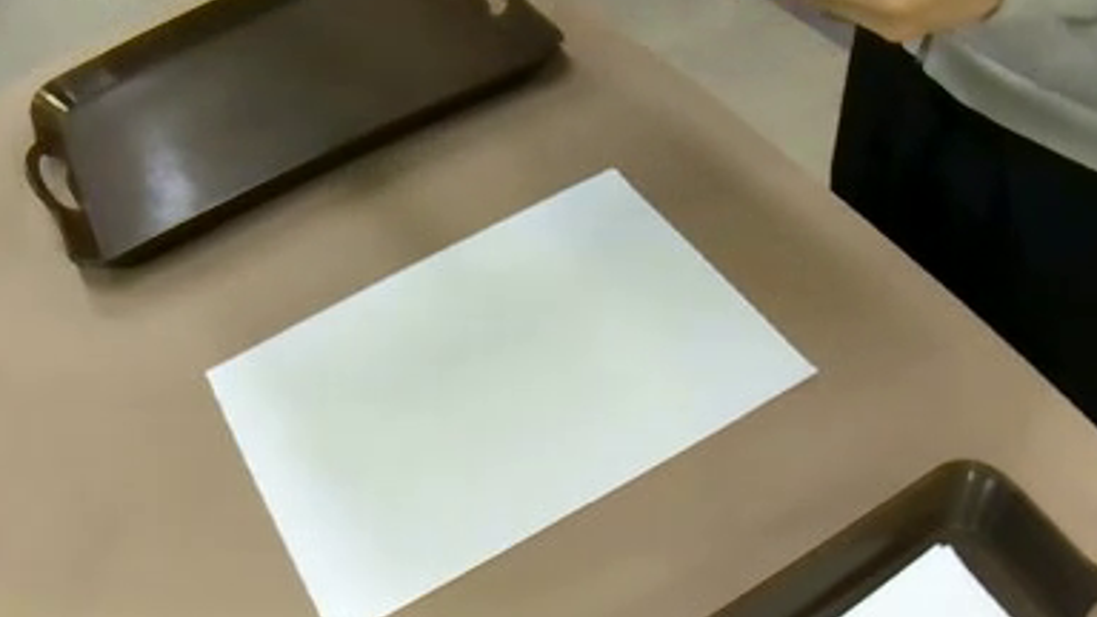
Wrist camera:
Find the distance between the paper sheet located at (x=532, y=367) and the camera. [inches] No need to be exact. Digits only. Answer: 23
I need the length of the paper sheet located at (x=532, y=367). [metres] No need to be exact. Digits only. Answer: 0.29
